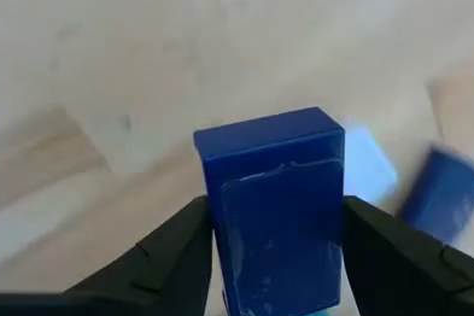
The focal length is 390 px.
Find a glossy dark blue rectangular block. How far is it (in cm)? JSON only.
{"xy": [273, 156], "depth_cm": 8.7}
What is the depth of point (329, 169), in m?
0.09
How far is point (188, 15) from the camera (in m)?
0.15
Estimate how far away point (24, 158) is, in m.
0.15
